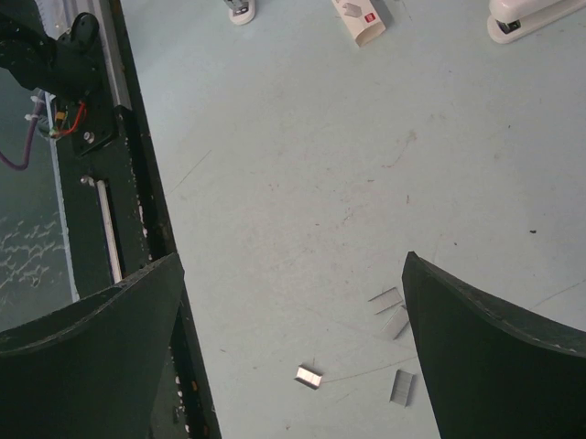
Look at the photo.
the white stapler seen at (519, 17) left/right of gripper:
right
